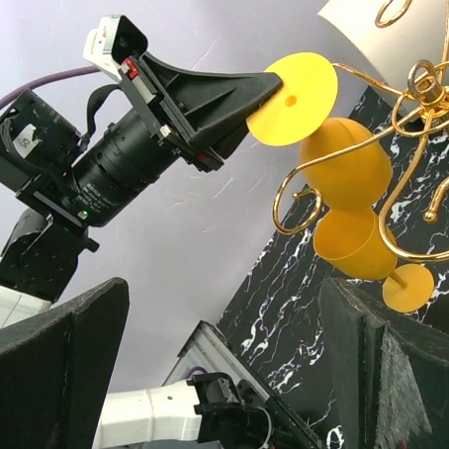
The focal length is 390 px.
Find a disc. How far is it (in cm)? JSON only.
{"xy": [302, 104], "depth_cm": 28.4}
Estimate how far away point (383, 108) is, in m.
0.783
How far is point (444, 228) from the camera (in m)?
0.549
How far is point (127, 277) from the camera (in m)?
0.750
